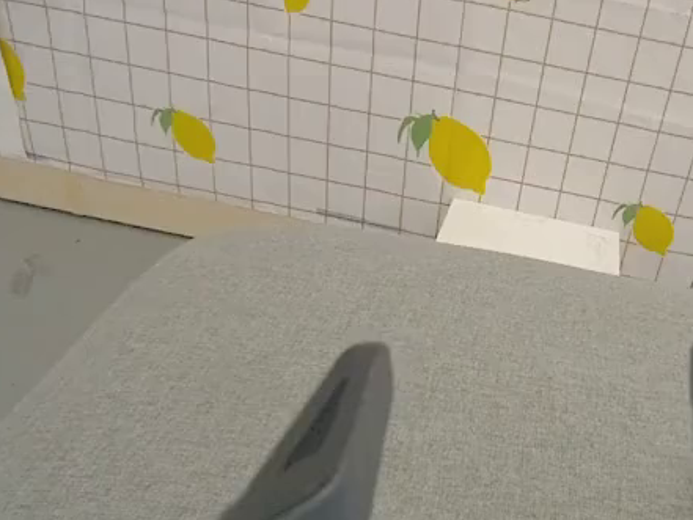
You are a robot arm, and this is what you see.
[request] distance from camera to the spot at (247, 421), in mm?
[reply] 329
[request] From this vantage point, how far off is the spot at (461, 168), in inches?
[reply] 36.0
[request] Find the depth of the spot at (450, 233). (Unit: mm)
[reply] 871
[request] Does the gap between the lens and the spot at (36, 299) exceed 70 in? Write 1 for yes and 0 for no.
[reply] 0
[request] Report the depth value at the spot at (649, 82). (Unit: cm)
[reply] 80.1
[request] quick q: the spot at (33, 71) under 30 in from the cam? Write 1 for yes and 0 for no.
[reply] 0
